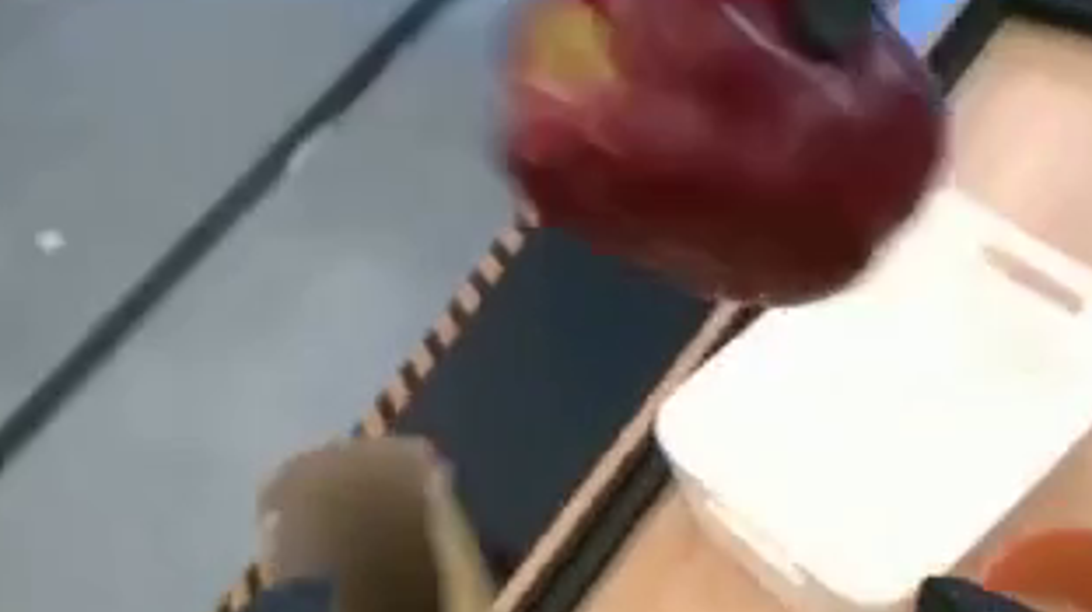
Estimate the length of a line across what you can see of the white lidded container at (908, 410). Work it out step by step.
Physical size ≈ 20.7 cm
Opposite edges: (743, 557), (1042, 243)
Apparent size = √((1042 − 743)² + (557 − 243)²) = 434 px
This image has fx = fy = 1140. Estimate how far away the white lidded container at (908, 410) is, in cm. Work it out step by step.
Distance from the camera = focal length × physical size ÷ apparent size = 1140 × 20.7 ÷ 434 = 54.4 cm
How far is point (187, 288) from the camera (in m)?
1.96
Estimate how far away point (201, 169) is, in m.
2.12
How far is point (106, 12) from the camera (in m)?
2.45
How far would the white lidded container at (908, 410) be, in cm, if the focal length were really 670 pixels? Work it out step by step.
Distance from the camera = focal length × physical size ÷ apparent size = 670 × 20.7 ÷ 434 = 32.0 cm
